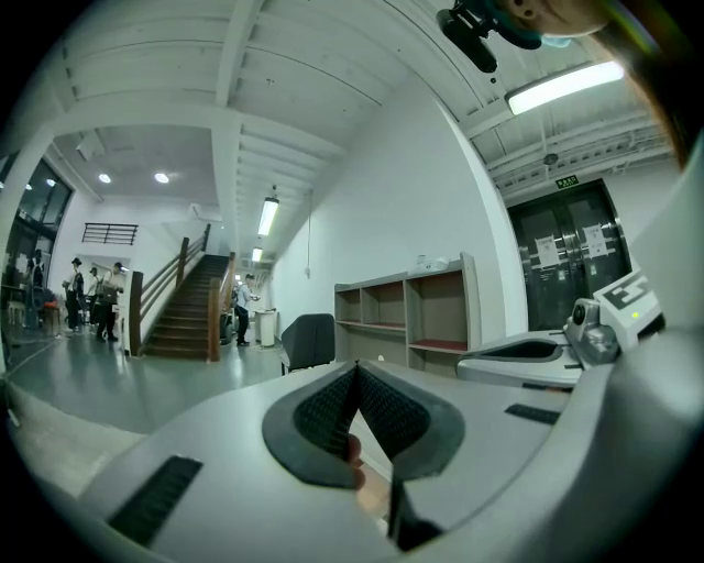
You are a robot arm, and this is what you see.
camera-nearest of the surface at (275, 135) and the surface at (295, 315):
The surface at (275, 135).
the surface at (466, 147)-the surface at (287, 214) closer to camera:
The surface at (466, 147).
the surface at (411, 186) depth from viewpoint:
808 mm.
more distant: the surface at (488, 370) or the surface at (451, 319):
The surface at (451, 319).
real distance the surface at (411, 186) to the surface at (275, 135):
1635 mm.
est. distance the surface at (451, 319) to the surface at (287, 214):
3122 mm.
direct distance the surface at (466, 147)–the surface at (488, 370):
1167 mm.
